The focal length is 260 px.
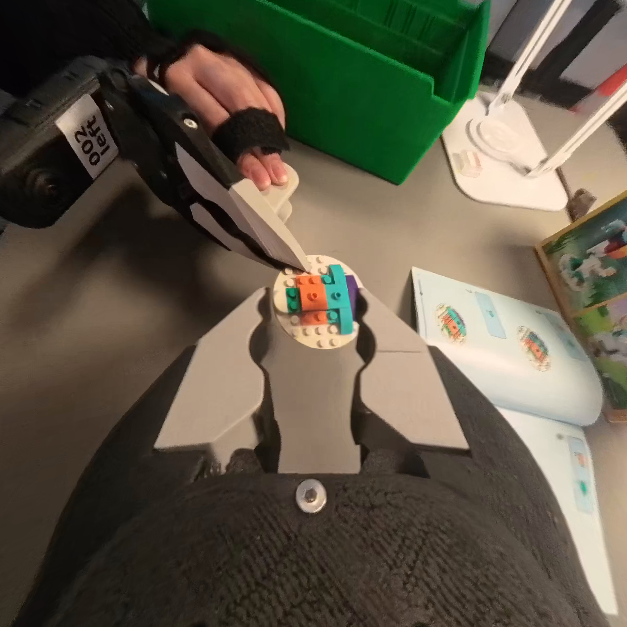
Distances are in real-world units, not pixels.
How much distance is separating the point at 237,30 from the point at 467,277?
307 mm

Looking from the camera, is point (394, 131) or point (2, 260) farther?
point (394, 131)

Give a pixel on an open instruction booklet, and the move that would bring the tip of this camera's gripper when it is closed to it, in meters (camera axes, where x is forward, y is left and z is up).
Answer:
[502,339], offset (0.080, -0.168, -0.037)

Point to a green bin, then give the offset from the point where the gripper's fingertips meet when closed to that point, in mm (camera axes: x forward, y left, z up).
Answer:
(339, 85), offset (77, -23, 187)

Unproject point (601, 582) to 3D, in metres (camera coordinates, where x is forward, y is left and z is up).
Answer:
(0.194, -0.212, -0.198)

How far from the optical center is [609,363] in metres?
0.244

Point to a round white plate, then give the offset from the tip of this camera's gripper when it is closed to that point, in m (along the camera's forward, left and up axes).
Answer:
(317, 339), offset (0.009, -0.003, -0.030)

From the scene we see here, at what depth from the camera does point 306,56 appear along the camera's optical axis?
0.221 m

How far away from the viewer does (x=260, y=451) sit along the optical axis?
0.183 m

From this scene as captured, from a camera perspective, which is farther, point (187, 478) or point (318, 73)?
point (318, 73)

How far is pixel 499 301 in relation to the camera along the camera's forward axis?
0.268 metres

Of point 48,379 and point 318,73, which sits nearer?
point 48,379

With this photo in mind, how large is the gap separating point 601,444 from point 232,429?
338 mm

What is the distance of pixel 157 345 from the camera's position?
0.637ft

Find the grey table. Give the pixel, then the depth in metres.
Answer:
(102, 305), 0.197 metres

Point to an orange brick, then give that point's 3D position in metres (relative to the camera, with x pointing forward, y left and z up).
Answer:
[313,297], at (0.162, 0.000, 0.010)

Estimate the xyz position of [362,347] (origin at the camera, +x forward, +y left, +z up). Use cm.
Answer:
(10.8, -2.0, -1.4)

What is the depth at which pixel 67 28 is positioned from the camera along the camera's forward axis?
0.191 meters

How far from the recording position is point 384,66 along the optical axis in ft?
0.680

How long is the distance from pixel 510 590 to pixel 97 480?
3.07 inches

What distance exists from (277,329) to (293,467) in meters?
0.101

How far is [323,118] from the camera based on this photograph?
264 millimetres
